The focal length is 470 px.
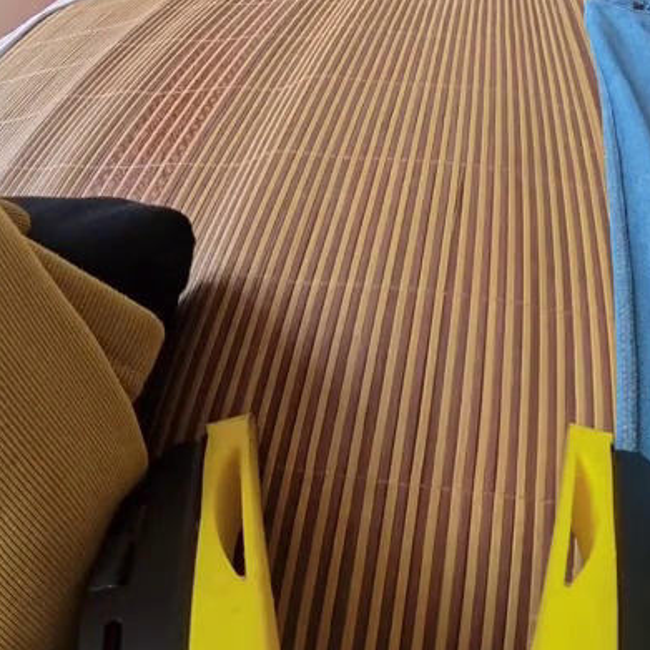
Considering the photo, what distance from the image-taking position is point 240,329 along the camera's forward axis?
219 millimetres

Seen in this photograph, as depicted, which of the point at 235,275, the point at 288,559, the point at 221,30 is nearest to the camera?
the point at 288,559

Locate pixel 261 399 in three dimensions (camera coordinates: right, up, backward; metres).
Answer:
(-0.027, -0.031, -0.198)

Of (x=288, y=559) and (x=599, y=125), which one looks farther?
(x=599, y=125)

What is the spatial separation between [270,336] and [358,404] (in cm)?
5.4

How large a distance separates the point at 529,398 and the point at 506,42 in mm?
345

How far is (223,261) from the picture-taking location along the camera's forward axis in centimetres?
24.3

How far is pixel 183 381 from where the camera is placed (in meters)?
0.21

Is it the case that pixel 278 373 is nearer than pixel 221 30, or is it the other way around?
pixel 278 373

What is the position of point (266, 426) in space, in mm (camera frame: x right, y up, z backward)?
(-24, -41, -191)

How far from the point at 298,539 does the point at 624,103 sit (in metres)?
0.36

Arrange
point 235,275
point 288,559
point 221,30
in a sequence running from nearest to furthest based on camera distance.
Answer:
point 288,559
point 235,275
point 221,30

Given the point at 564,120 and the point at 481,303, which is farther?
the point at 564,120

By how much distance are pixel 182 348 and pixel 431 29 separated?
360mm

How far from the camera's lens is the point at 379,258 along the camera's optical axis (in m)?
0.23

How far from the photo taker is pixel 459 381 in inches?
7.48

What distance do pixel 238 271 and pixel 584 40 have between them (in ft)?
1.31

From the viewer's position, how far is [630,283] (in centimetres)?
20.8

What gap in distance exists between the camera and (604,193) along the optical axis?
246 mm

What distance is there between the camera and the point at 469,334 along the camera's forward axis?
0.20m

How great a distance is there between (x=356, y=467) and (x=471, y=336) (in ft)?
0.26

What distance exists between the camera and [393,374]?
0.644 ft

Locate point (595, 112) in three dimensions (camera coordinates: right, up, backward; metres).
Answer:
(0.189, 0.168, -0.298)
